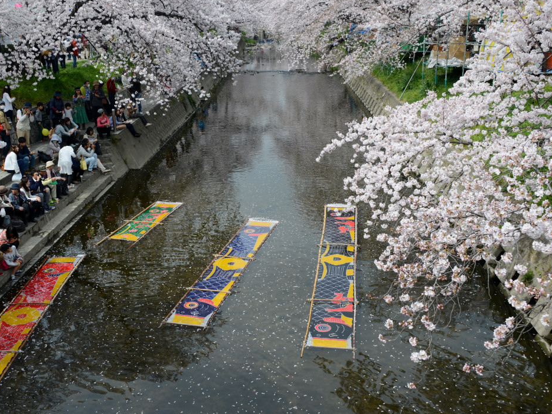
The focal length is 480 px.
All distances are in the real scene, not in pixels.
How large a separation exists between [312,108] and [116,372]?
25775mm

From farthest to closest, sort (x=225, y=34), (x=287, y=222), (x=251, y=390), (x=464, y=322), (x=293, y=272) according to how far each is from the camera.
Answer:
(x=225, y=34), (x=287, y=222), (x=293, y=272), (x=464, y=322), (x=251, y=390)

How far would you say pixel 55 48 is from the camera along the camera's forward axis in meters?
21.0

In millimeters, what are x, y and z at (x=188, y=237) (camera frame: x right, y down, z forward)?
(-2588, 891, 14088)

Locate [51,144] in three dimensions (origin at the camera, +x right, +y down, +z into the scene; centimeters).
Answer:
(-811, -226, 1702)

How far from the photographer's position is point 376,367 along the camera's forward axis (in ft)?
29.1

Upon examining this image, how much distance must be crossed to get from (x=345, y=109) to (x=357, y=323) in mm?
23721

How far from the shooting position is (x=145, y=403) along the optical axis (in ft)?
26.2

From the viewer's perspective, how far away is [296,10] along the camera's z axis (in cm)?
3721

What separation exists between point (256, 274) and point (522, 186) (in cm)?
648

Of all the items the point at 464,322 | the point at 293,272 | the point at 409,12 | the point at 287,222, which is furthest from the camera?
the point at 409,12

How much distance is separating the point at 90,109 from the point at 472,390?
18635mm

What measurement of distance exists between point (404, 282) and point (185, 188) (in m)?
11.1

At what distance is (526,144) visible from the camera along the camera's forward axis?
8.04m

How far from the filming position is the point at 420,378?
861 cm

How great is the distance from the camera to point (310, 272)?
39.8 ft

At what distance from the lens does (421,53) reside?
31228mm

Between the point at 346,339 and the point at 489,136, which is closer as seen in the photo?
the point at 346,339

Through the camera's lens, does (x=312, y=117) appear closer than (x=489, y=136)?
No

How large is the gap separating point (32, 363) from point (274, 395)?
459 centimetres

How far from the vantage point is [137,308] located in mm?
10603

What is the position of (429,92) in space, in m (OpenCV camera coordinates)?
(3.88, -2.90, 12.30)

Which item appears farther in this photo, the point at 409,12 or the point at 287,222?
the point at 409,12
